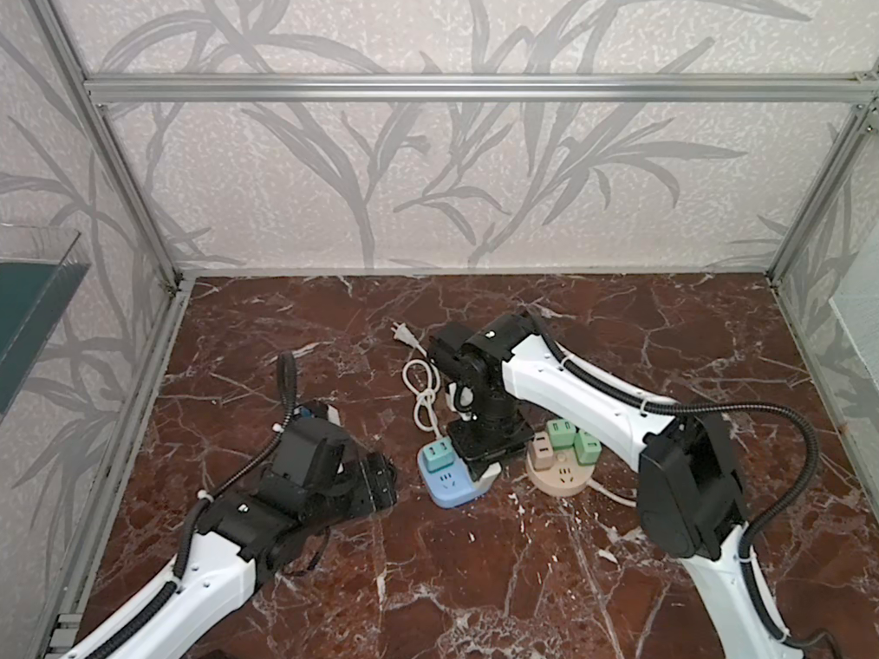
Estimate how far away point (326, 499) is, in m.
0.686
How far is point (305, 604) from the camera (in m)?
0.850
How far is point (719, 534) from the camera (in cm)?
59.8
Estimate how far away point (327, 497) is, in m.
0.691
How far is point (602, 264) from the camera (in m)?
1.284
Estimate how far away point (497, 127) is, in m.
1.052
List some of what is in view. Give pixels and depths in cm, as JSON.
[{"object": "pink round power strip", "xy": [568, 475], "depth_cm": 93.9}]
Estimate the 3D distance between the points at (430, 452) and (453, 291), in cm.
39.8
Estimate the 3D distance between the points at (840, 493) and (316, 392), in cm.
82.7
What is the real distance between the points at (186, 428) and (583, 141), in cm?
80.4
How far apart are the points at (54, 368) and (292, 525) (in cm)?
55.6
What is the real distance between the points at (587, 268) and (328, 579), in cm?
76.4
